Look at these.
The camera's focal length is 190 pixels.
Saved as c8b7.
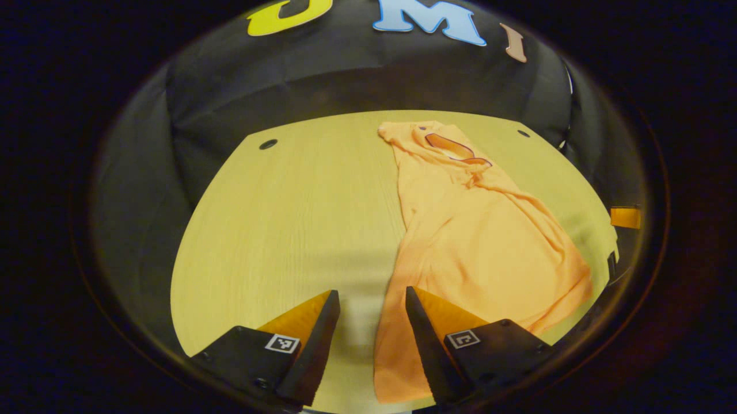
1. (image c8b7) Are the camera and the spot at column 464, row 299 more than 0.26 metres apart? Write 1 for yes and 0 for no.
0
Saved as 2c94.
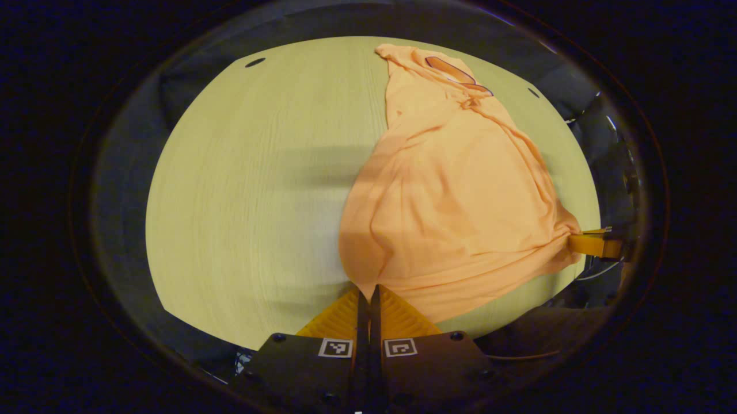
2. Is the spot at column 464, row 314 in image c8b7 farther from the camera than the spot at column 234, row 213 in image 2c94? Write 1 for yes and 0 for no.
0
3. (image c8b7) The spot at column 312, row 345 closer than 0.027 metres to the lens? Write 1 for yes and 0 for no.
0
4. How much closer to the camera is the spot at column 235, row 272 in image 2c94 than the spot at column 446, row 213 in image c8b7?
0.064 metres.
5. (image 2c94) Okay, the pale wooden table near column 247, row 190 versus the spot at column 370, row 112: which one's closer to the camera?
The pale wooden table near column 247, row 190.
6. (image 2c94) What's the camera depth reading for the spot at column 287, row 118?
0.215 metres.
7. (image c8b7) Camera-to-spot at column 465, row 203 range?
0.244 metres.
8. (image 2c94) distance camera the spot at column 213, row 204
0.182 metres.
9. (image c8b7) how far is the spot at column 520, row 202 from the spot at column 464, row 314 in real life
0.264 metres.
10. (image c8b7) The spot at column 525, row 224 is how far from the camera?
0.211 metres.
